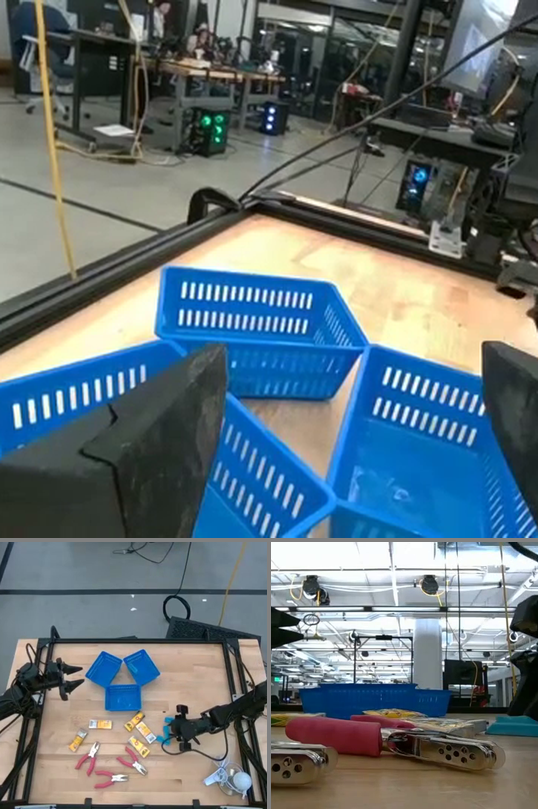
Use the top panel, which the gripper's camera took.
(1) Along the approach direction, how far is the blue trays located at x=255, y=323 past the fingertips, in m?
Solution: 0.308 meters in the pointing direction.
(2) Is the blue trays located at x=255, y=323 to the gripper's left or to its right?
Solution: It's left for the blue trays located at x=255, y=323.
